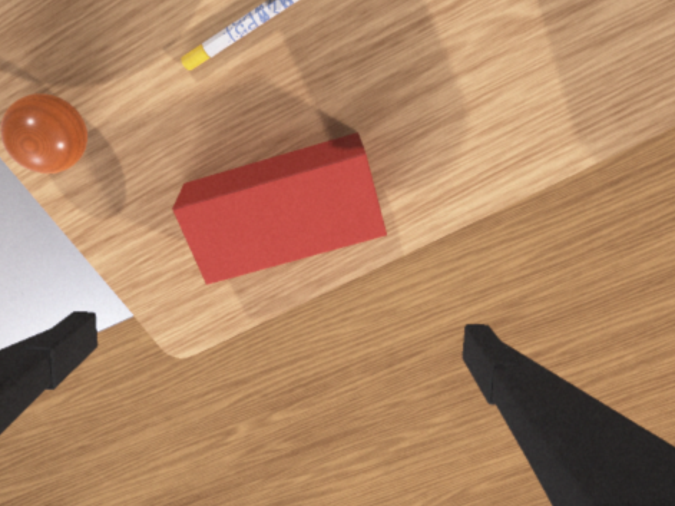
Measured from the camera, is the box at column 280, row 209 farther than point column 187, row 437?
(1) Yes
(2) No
(2) No
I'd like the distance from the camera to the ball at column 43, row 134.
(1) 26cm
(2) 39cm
(1) 26cm
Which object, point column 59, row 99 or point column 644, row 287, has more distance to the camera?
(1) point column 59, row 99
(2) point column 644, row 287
(2) point column 644, row 287
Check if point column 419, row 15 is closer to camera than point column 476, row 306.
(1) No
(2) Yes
(2) Yes
